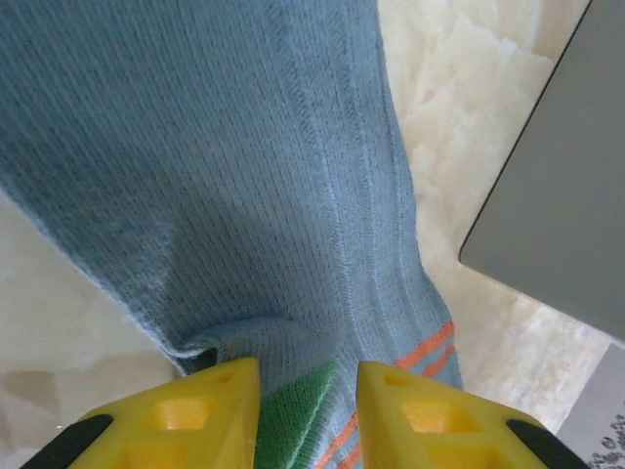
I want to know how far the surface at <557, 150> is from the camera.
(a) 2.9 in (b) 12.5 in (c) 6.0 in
c
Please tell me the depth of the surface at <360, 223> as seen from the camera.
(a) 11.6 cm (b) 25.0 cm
a
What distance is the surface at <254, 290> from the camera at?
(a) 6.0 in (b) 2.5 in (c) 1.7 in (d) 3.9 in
d
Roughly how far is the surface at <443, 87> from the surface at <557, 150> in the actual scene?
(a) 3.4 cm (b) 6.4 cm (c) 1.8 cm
b
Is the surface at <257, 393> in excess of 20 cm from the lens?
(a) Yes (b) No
b
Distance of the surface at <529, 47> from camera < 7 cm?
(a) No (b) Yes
a
